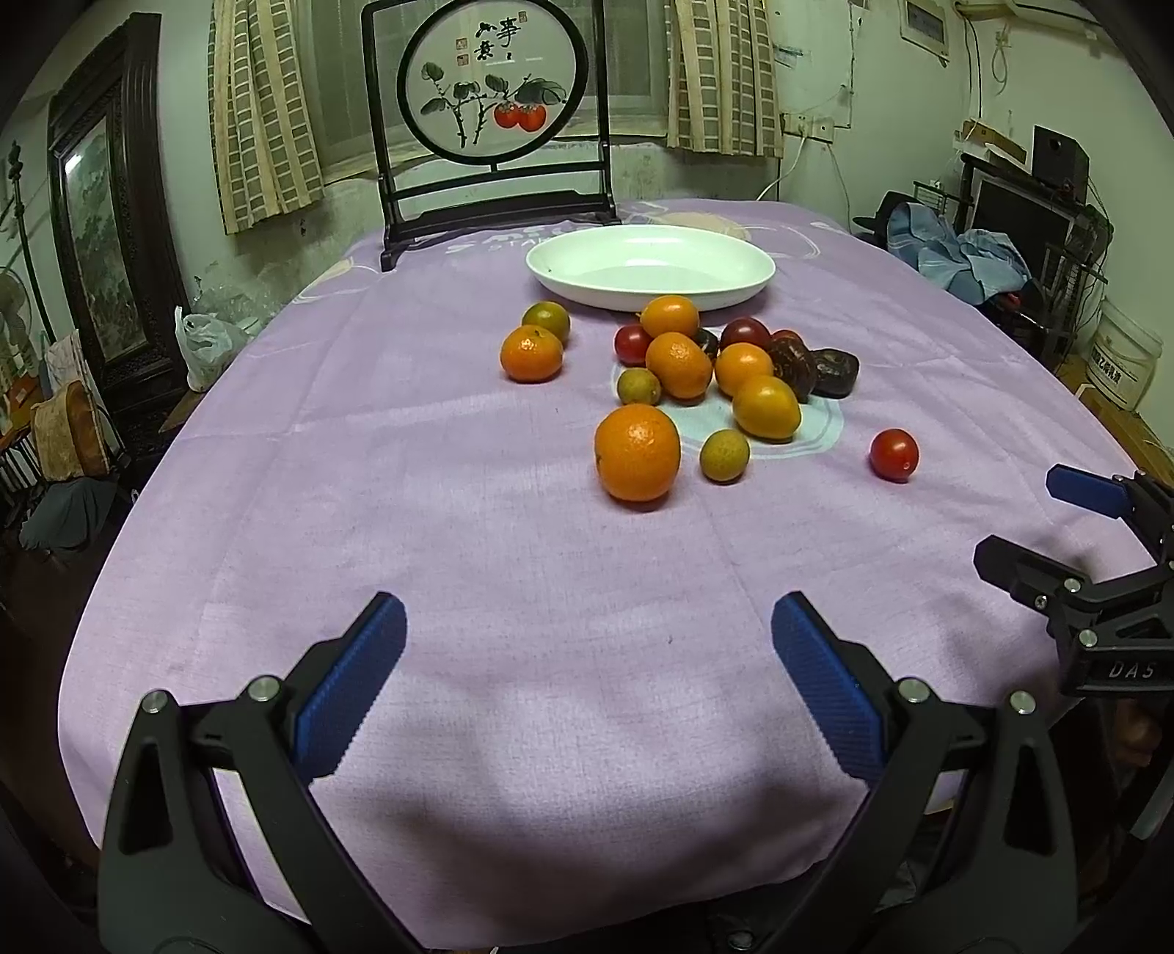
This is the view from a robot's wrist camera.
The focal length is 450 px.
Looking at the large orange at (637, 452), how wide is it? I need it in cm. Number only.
3.9
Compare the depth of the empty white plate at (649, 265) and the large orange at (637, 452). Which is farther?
empty white plate
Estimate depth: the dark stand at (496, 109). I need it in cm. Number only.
50.0
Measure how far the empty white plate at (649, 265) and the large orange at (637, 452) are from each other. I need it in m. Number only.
0.360
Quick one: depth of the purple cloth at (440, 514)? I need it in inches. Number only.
8.7
